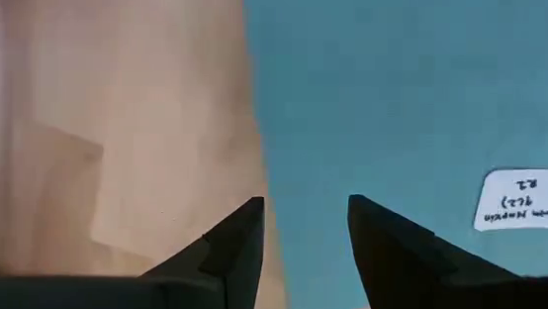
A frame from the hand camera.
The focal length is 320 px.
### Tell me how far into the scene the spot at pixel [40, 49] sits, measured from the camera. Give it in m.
Depth: 0.133 m.

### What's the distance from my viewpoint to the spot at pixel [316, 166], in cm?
Approximately 15.2 cm.

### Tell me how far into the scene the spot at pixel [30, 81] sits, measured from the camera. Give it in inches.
Depth: 5.5 in.

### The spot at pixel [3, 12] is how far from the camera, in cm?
12.7 cm from the camera.

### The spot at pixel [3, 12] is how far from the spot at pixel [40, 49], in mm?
Roughly 17 mm.

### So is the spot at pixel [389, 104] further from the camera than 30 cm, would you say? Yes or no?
no

